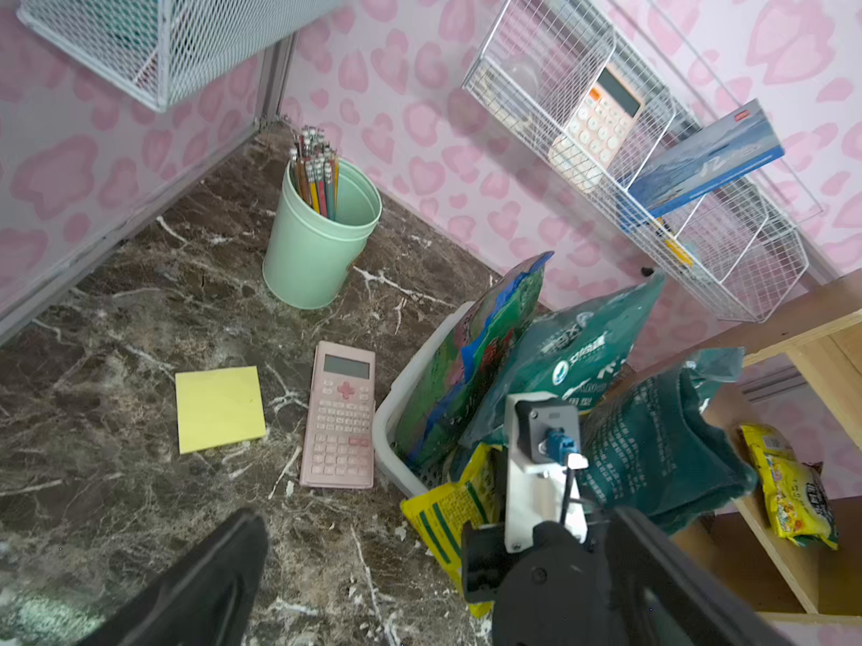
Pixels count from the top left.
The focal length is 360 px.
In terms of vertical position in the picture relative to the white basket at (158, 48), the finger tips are further down.
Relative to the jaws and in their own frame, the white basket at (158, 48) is 7 inches to the left, 5 inches up and 8 inches forward.
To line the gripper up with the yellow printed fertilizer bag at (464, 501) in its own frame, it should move 1 inch to the right and 6 inches down.
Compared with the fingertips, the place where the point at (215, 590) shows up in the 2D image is lower.
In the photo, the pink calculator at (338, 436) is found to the left of the gripper.
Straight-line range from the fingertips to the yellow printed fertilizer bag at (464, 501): 8 inches.
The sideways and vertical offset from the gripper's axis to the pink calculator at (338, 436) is 4 inches to the left and 8 inches down.
